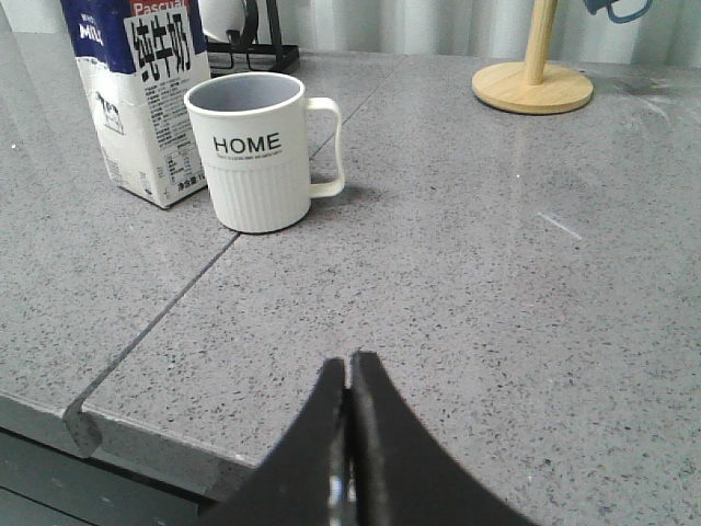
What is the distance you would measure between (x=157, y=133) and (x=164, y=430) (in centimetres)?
23.0

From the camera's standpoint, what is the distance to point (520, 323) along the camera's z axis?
315 millimetres

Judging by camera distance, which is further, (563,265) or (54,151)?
(54,151)

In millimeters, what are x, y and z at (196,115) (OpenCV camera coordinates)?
(-99, -88, 355)

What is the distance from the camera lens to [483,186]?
0.444m

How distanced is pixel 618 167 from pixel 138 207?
40.1 centimetres

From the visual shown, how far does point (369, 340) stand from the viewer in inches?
12.21

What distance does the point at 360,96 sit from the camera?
24.58 inches

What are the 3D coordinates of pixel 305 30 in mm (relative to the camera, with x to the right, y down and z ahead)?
(-61, -319, 787)

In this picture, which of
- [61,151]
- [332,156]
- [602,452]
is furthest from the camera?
[61,151]

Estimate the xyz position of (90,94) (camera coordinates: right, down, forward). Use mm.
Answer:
(-198, -120, 419)

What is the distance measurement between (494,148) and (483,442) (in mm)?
316

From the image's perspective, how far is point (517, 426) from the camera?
259 millimetres

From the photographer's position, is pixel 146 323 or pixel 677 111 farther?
pixel 677 111

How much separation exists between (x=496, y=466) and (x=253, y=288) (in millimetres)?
183

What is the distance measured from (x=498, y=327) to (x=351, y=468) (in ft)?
0.779

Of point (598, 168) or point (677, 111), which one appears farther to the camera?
point (677, 111)

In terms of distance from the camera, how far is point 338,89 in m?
0.648

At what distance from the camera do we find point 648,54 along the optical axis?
2.254 feet

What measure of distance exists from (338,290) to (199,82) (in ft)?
0.670

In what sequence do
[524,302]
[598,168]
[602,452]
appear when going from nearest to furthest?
1. [602,452]
2. [524,302]
3. [598,168]

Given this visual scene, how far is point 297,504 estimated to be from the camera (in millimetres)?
64

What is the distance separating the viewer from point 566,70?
2.039 ft
